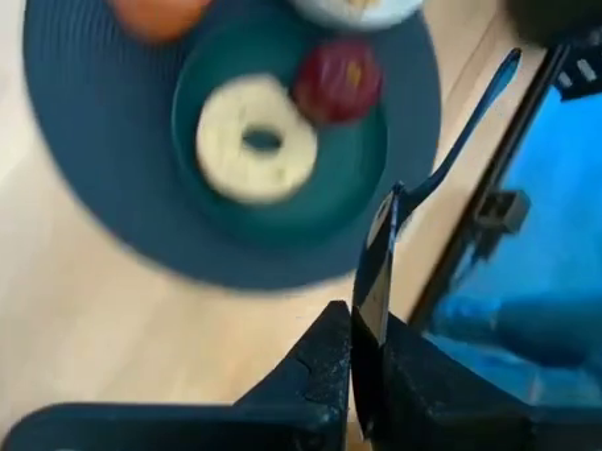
Query: So how far away from us is the red apple at (339, 74) in this picture?
Result: ~32.0cm.
Query: What gripper opening do I need for the red apple at (339, 74)?
Result: ~7.0cm.
Query: How far is the white container at (366, 20) located from the red apple at (339, 74)?
Result: ~6.9cm.
Query: distance from camera to the white container at (366, 20)?
Result: ~35.1cm.
